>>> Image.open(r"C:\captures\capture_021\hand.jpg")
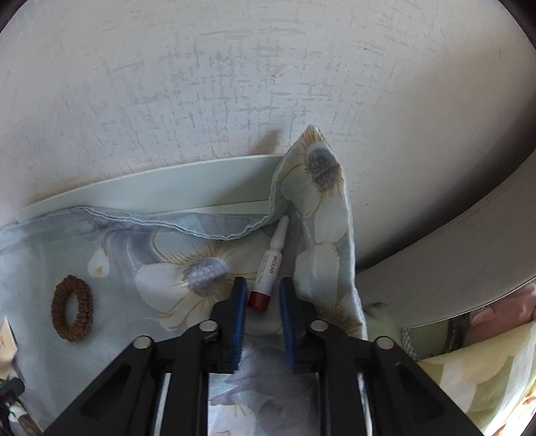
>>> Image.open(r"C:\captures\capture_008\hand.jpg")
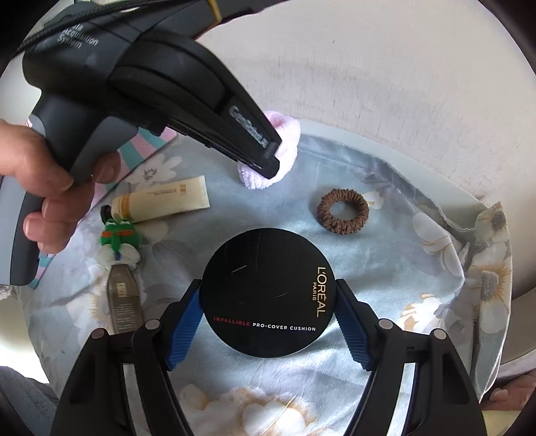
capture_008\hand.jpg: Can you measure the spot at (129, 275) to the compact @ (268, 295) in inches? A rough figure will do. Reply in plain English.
The vector from the spot at (129, 275) to the compact @ (268, 295) has a length of 4 inches.
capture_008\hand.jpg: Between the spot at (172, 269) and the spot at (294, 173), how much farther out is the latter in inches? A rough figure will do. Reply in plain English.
From the viewpoint, the spot at (294, 173) is farther than the spot at (172, 269) by approximately 2 inches.
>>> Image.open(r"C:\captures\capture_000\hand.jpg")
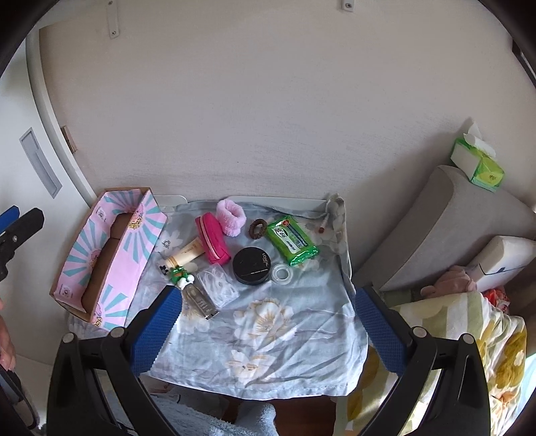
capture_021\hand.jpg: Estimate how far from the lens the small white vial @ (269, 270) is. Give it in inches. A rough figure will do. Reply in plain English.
From where the picture was taken, the small white vial @ (269, 270) is about 5 inches away.
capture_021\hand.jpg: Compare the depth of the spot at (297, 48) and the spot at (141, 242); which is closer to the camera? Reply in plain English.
In the depth comparison of the spot at (297, 48) and the spot at (141, 242), the closer one is the spot at (297, 48).
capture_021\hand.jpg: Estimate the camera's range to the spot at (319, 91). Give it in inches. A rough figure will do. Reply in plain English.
The image puts the spot at (319, 91) at a depth of 4 inches.
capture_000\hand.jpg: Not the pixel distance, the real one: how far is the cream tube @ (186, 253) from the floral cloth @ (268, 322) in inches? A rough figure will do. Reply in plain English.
The vector from the cream tube @ (186, 253) to the floral cloth @ (268, 322) has a length of 8 inches.
